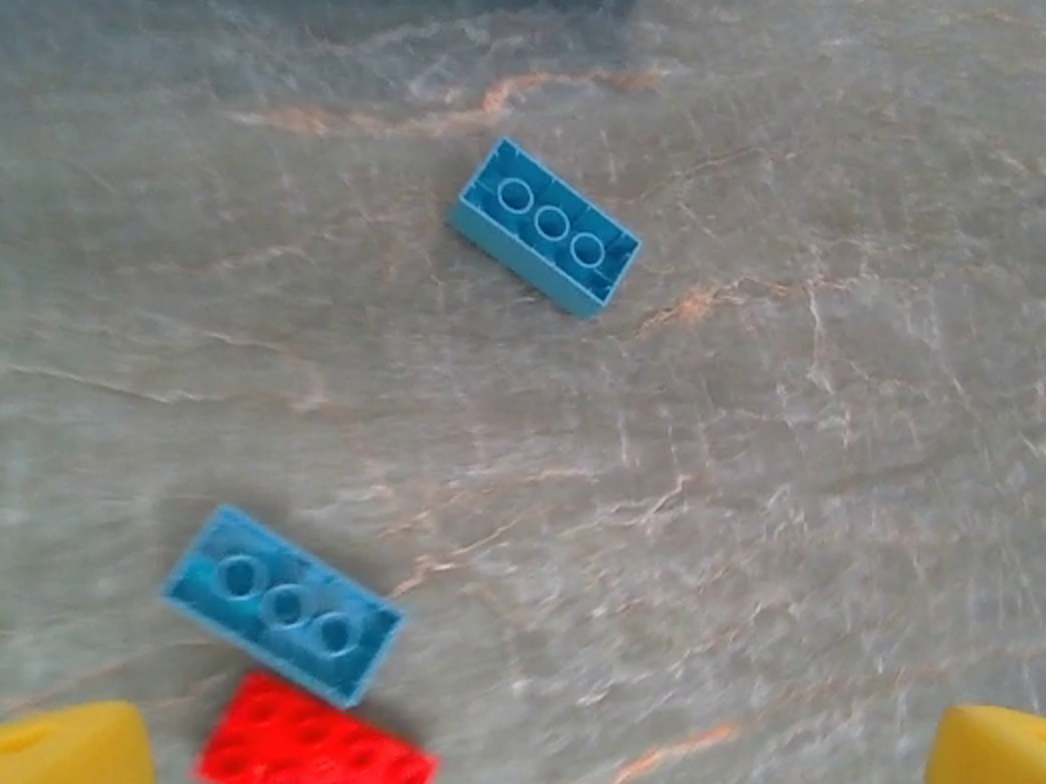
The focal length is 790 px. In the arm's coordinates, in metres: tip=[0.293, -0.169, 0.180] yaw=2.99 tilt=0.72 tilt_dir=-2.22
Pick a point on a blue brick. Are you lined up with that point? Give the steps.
Blue brick: at (283, 603)
Going straight down, the gripper lands at: (344, 651)
Offset right in the picture ≈ -0.018 m
Offset up in the picture ≈ 0.014 m
Picture right, in the arm's axes = (cos(yaw), sin(yaw)) = (cos(2.99), sin(2.99)) = (-0.989, 0.151)
Picture up, in the arm's axes = (-sin(yaw), cos(yaw)) = (-0.151, -0.989)
Move = offset right × picture right + offset up × picture up = -0.018 × (-0.989, 0.151) + 0.014 × (-0.151, -0.989) = (0.016, -0.017) m
Target = tip + move = (0.293, -0.169) + (0.016, -0.017) = (0.309, -0.186) m
Distance to move = √(0.016² + (-0.017)²) = 0.023 m
Lined up (within 0.02 m)? 0.023 ≥ 0.02, so no
